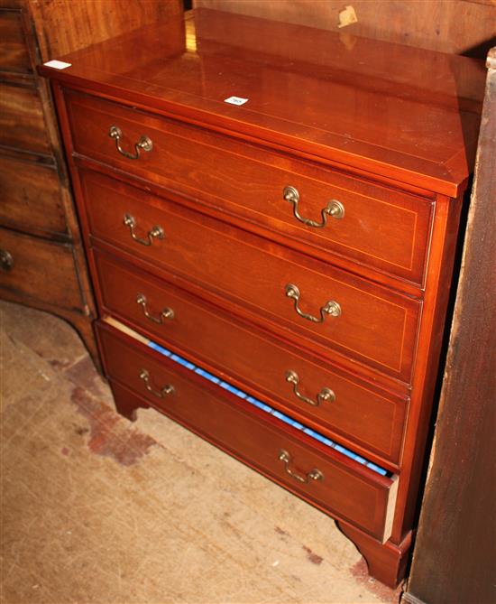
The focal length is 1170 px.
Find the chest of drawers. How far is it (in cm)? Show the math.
Location: (275, 245)
Opposite edges: (198, 10), (392, 583)
Size in pixels = √((392 - 198)² + (583 - 10)²) = 605 px
Real size ≈ 98.0 cm
Distance = focal length × real size / size in pixels = 1170 × 98.0 / 605 = 189.5 cm
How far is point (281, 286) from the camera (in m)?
1.880
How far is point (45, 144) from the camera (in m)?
2.143
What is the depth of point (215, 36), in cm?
205.3
